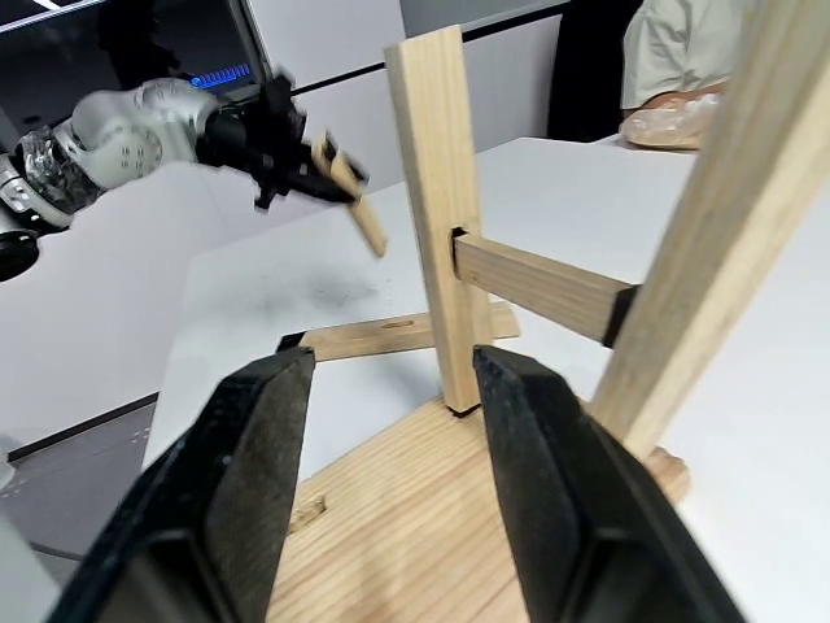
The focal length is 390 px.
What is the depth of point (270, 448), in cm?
7.3
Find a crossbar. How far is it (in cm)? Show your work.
Location: (540, 287)
Edges: (531, 310), (548, 257)
Span in pixels = √((548 - 531)² + (310 - 257)²) = 56 px
True span ≈ 2.4 cm
Depth = focal length × true span / span in pixels = 390 × 2.4 / 56 = 16.7 cm
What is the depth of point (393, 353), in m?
0.356
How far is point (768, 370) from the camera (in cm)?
24.4
